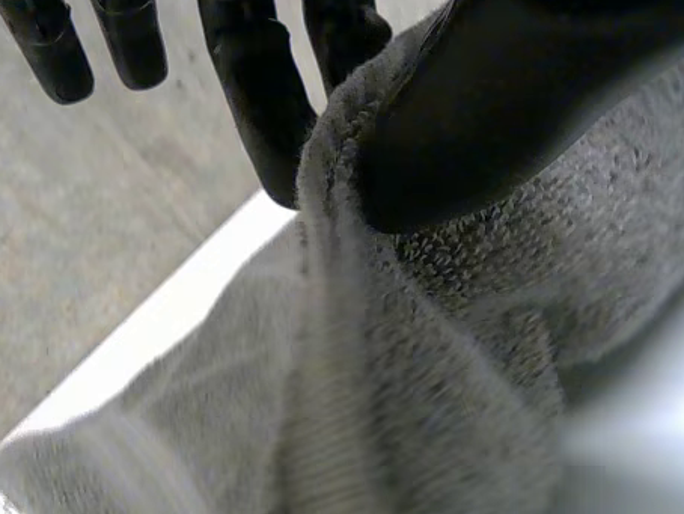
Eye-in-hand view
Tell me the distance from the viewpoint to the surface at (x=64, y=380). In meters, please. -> ~0.587 m
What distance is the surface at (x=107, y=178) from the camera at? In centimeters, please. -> ~62.3 cm
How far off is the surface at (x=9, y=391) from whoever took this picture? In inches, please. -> ~22.2 in
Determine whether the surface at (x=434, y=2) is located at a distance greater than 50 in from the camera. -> nope
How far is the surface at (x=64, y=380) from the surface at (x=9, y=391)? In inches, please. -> ~2.0 in
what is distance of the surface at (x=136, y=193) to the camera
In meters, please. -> ~0.638 m
